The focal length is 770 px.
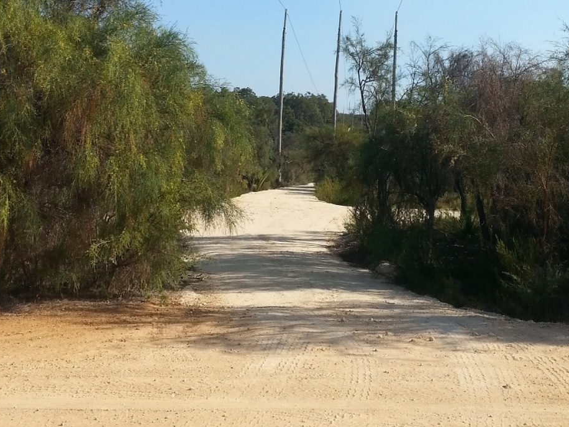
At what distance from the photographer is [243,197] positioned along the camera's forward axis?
3831 cm

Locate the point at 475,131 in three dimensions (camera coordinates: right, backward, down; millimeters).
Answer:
(3591, -14441, -1543)

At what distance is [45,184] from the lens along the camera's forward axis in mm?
11035

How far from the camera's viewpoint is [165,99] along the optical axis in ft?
38.8

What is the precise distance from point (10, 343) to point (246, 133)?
709 cm

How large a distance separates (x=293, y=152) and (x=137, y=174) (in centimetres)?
4843

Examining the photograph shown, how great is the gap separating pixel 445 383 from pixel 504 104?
336 inches

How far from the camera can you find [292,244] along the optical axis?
24419 mm

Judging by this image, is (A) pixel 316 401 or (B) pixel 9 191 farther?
(B) pixel 9 191

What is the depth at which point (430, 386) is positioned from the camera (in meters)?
7.41

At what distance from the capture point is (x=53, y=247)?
37.7ft

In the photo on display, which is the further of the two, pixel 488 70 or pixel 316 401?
pixel 488 70

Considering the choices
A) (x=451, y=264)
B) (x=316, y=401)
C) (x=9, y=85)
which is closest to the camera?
(x=316, y=401)

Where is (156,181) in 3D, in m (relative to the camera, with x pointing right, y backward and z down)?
(-1.82, -11.05, -0.46)

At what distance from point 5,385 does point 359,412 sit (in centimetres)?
342

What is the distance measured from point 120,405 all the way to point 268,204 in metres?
30.9

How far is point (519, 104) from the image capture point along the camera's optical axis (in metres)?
14.6

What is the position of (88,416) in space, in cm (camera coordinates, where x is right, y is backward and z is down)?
(-163, -648, 169)

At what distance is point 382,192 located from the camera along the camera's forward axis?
59.1ft

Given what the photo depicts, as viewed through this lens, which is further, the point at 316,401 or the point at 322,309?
the point at 322,309

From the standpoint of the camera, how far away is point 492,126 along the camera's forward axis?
1468cm

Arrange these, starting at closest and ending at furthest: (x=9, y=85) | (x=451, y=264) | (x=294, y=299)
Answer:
(x=9, y=85), (x=294, y=299), (x=451, y=264)

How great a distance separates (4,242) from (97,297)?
192 cm
